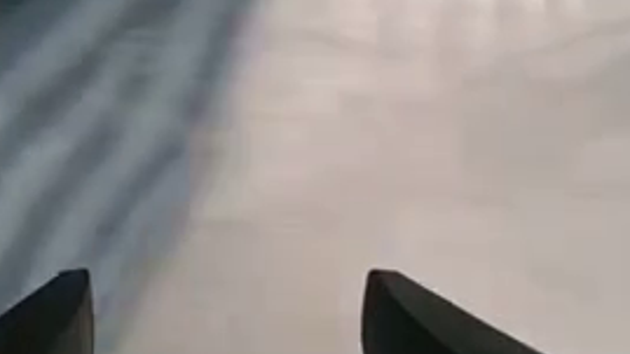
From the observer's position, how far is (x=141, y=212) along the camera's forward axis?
0.21 m

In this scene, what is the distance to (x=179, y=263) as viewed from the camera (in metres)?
0.22

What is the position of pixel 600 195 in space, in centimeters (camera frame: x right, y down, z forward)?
(7.8, 0.5, 23.5)

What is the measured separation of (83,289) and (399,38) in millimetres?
152

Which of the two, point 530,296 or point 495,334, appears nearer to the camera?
point 495,334

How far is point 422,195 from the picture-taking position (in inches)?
8.97

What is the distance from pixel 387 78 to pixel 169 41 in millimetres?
63

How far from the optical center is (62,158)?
0.642 feet

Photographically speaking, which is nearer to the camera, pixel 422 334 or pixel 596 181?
pixel 422 334

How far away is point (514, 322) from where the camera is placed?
0.762 feet

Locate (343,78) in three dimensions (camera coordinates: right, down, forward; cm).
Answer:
(0.7, -2.8, 22.5)

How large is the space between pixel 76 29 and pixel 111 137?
3.1 cm

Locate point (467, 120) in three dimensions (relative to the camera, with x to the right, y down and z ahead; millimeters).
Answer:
(42, -16, 230)

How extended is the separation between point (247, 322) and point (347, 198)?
0.05 meters

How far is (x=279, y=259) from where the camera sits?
22.2 cm

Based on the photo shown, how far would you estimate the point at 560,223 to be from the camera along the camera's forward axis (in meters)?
0.23

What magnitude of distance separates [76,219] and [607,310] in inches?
5.98

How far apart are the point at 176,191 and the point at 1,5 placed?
0.07 metres

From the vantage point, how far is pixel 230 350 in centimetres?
22.0

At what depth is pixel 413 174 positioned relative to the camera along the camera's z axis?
22.7 centimetres

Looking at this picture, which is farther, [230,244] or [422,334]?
[230,244]
